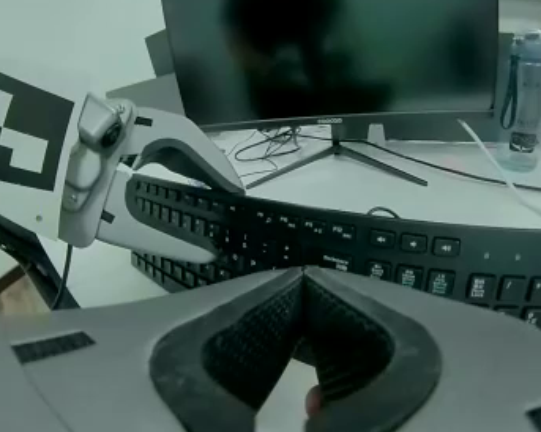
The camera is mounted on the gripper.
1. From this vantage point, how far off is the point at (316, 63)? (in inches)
13.3in or so.
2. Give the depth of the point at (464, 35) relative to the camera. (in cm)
23.0cm.
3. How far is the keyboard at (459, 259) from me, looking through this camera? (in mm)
The keyboard at (459, 259) sits about 111mm away.
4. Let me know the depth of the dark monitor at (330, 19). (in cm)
It's about 28.3cm away.
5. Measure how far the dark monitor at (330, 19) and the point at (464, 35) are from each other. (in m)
That's roughly 0.230m.
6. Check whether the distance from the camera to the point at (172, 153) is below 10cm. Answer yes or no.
No.
